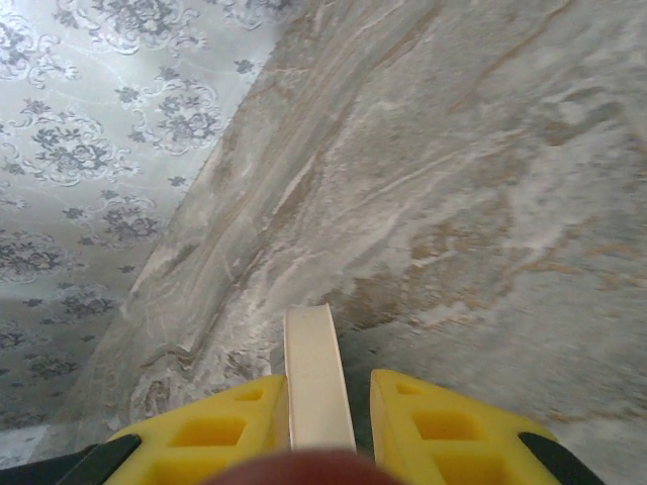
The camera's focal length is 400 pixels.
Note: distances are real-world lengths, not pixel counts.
How far from the spot at pixel (x=271, y=423) is the spot at pixel (x=465, y=43)?
Answer:
about 18.9 cm
i need the depth for the spot at pixel (x=629, y=54)
Answer:
about 14.2 cm
Who is nearer to the camera, the spot at pixel (x=465, y=43) or the spot at pixel (x=586, y=92)?
Answer:
the spot at pixel (x=586, y=92)
How far are the spot at pixel (x=501, y=390) and the spot at pixel (x=598, y=114) from each other?
Answer:
about 11.1 cm
Is the spot at pixel (x=501, y=390) more than 40 cm from where the picture was taken? Answer yes or no.
Answer:
no
which is deeper the spot at pixel (x=462, y=198) or the spot at pixel (x=271, y=423)
Answer:
the spot at pixel (x=462, y=198)
How far away from the viewer does the spot at pixel (x=598, y=114) sit?
Answer:
about 14.6 cm
